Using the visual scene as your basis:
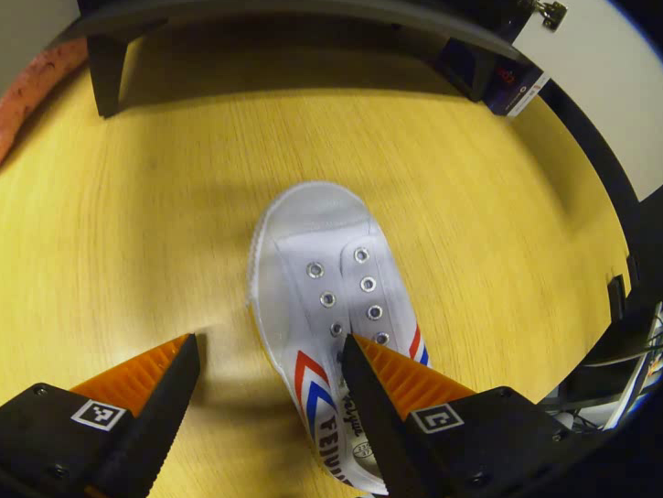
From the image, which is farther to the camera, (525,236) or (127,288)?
(525,236)

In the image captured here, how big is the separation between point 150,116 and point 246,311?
0.188 m

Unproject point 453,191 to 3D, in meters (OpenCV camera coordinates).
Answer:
(0.101, -0.050, 0.221)

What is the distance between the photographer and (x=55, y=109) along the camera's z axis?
0.152m

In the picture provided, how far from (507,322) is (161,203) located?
272 millimetres

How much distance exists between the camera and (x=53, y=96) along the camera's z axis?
154 millimetres

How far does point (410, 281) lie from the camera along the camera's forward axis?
0.611 feet

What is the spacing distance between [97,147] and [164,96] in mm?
79

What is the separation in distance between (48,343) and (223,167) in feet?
0.607

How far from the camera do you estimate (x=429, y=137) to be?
24.2cm

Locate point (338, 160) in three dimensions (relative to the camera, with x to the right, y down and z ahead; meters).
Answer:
(0.007, -0.072, 0.205)

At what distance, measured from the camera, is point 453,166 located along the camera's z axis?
0.235 meters

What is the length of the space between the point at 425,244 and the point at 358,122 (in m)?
0.126

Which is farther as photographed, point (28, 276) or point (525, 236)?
point (525, 236)

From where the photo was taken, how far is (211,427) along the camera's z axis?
0.127m

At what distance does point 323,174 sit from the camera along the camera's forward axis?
19.7 cm

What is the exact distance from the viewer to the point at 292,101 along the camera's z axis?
216 mm

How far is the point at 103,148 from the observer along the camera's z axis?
6.27 inches

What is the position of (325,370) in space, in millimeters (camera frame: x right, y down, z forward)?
(-1, 71, 141)

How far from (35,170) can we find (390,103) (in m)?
0.329

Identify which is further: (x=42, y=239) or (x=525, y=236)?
(x=525, y=236)
